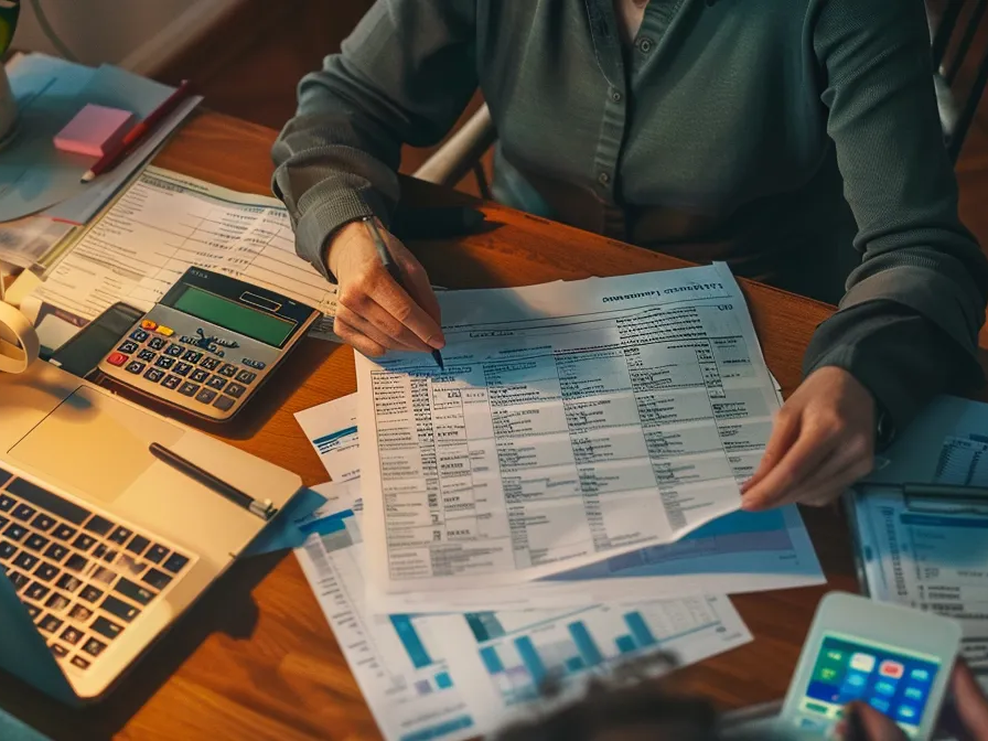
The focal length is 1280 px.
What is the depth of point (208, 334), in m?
1.01
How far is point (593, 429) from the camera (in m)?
0.93
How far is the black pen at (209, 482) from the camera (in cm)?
90.1
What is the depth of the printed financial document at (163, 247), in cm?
112.4
